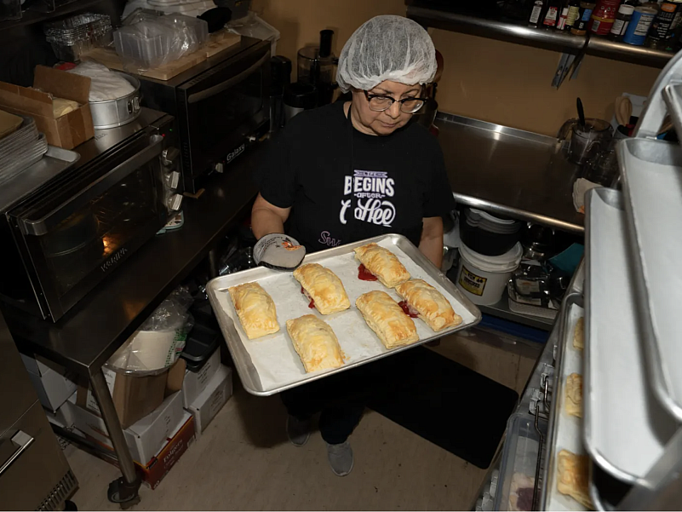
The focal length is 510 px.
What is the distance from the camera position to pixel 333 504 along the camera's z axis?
212cm

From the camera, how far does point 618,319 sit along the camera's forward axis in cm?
87

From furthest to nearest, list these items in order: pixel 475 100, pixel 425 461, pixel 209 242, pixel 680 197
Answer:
pixel 475 100, pixel 425 461, pixel 209 242, pixel 680 197

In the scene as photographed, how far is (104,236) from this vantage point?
163cm

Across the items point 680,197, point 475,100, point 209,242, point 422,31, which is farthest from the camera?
point 475,100

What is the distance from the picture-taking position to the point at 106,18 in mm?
1934

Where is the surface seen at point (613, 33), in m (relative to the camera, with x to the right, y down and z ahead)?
(1.19, -0.97, 2.24)

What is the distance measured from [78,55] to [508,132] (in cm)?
209

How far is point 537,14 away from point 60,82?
1933mm

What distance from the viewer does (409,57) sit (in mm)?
1450

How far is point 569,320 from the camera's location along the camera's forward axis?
1.27 m

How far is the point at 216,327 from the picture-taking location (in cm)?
221

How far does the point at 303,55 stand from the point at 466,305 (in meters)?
1.64

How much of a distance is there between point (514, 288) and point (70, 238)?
2220mm

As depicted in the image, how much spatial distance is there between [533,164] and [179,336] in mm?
1902

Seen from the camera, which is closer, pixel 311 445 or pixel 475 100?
pixel 311 445

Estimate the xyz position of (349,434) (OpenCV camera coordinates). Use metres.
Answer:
(0.04, 0.77, 2.22)

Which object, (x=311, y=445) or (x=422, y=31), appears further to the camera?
(x=311, y=445)

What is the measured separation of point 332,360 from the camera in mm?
1339

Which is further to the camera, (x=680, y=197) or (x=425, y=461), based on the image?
(x=425, y=461)

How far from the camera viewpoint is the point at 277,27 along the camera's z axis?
2740mm

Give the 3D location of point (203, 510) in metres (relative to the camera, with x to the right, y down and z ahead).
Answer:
(-0.55, 1.02, 2.04)

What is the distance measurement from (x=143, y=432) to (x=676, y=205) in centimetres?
182
